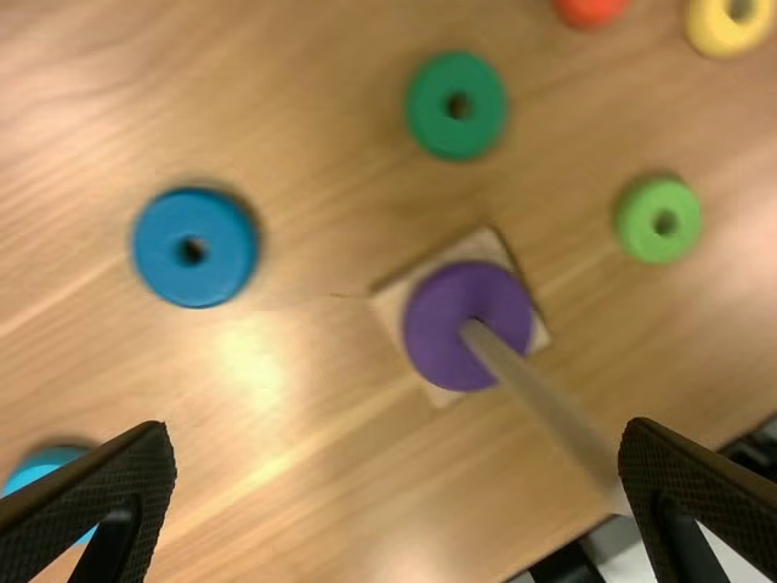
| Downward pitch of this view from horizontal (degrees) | 75 deg |
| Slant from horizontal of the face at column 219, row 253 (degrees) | 2 deg |
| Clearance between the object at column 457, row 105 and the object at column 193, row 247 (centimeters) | 10cm |
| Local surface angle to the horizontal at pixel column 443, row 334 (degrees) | 2 deg |
